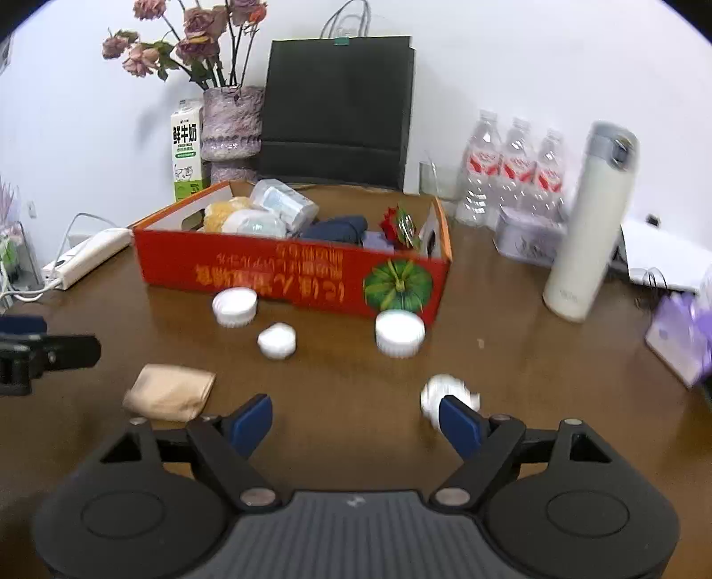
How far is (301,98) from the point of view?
1.500ft

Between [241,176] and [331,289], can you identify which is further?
[241,176]

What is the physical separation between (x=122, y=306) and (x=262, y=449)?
24.1cm

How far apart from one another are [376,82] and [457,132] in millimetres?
188

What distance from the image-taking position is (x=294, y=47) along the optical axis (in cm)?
41.1

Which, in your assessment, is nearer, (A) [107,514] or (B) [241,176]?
(A) [107,514]

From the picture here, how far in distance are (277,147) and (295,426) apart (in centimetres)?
49.3

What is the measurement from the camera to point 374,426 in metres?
0.21

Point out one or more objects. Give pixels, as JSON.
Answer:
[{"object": "crumpled white paper ball", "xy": [438, 394]}]

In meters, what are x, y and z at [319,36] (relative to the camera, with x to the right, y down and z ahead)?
(-0.075, -0.551, 0.463)

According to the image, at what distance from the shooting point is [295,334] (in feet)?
0.91

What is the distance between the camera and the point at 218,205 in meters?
0.39

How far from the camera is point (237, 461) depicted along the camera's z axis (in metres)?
0.07

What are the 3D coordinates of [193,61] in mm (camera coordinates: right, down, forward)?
(-307, -485, 418)

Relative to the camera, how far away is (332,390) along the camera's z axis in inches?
9.04

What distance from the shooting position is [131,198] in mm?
750

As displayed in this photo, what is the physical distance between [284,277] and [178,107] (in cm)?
55.9
